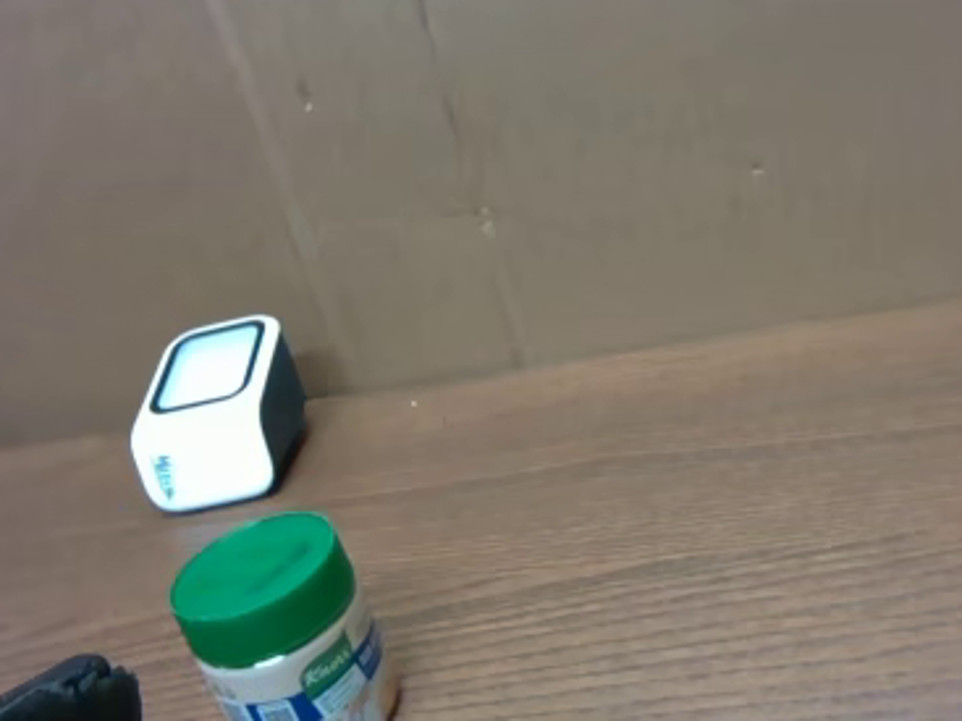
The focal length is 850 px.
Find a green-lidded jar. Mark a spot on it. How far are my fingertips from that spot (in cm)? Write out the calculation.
Where the fingertips would meet: pixel (570, 704), depth ≈ 9.5 cm
Green-lidded jar: pixel (268, 604), depth ≈ 30.2 cm
Ahead = object depth - fingertip depth = 30.2 - 9.5 = 20.7 cm
Right of the fingertips ≈ -10.8 cm
Down from the fingertips ≈ 4.1 cm
Total distance = sqrt(ahead^2 + right^2 + down^2) = sqrt(20.7^2 + (-10.8)^2 + 4.1^2) = 23.7 cm
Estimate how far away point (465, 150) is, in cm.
59.0
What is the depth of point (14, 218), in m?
0.668
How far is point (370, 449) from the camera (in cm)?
59.1
